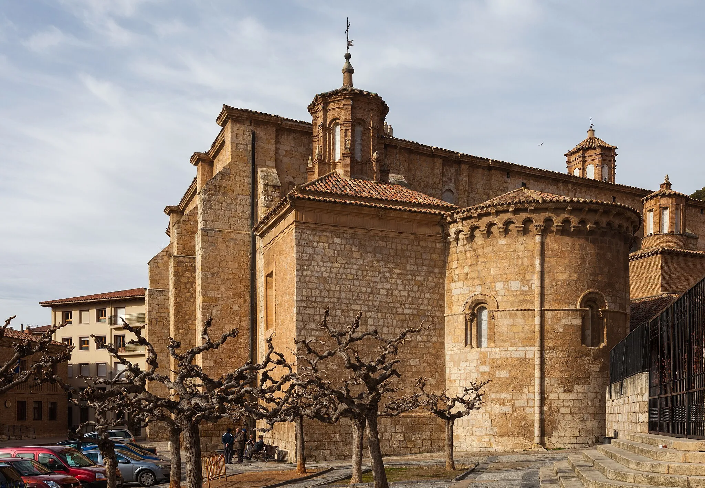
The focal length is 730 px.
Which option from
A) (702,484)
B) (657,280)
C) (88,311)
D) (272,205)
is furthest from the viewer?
(88,311)

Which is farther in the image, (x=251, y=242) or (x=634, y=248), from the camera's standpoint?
(x=634, y=248)

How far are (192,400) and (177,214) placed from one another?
26.1m

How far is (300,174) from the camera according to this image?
2800 cm

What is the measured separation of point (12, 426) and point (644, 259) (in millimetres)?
34337

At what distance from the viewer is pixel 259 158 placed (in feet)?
89.6

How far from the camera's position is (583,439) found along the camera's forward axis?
21062mm

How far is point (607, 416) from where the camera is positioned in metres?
20.6

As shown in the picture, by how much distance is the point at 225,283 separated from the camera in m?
26.3

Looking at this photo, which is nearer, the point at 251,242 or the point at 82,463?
the point at 82,463

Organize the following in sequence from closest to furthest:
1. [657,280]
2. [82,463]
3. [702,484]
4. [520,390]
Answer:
1. [702,484]
2. [82,463]
3. [520,390]
4. [657,280]

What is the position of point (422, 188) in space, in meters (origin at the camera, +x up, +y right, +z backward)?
(2.22, 2.80, -29.20)

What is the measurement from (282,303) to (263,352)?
2975 mm

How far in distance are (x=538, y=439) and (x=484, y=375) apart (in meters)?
2.37

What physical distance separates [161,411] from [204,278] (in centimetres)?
1319

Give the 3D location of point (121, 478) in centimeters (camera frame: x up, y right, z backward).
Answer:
(-585, -578, -1817)

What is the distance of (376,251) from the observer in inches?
905

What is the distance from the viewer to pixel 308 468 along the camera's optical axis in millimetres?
19875

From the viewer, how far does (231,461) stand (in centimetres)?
2333

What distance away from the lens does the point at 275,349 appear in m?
23.9

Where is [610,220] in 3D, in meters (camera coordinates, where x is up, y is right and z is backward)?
(0.71, 7.92, -22.33)

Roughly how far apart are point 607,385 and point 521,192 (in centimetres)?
672

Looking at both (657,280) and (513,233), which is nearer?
(513,233)
